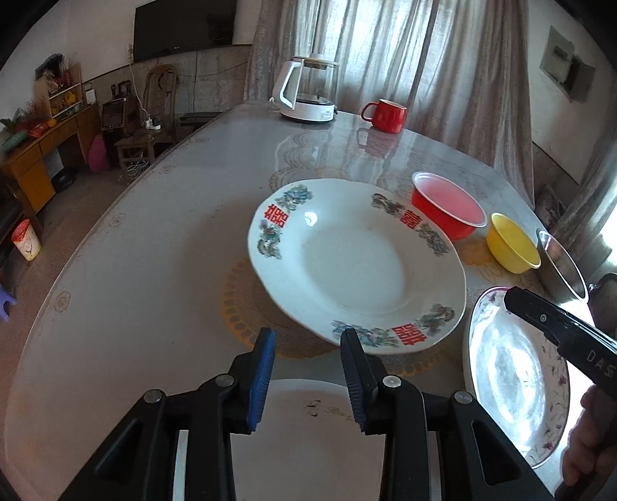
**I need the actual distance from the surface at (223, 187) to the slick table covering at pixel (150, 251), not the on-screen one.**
About 13.1 cm, straight-line.

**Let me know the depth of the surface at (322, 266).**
Close to 21.3 cm.

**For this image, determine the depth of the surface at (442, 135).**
I'd say 144.9 cm.

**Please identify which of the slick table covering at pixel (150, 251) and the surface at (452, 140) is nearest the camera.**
Going with the slick table covering at pixel (150, 251).

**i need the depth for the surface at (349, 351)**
Estimated at 9.4 cm.

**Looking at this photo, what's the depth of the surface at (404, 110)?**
Somewhere near 55.5 cm.

